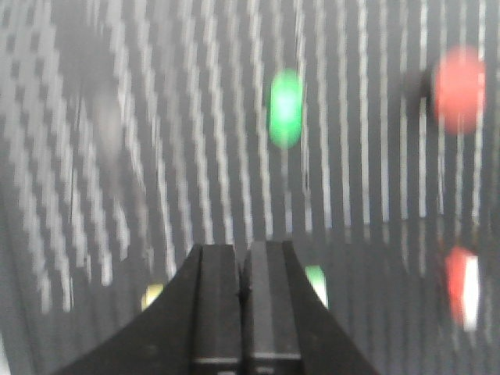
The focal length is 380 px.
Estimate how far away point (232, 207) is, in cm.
29.8
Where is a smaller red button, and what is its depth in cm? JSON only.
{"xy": [460, 89], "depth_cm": 27.4}
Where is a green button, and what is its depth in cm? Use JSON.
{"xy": [287, 108], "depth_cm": 26.5}
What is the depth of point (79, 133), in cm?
27.9
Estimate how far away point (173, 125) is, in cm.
28.4
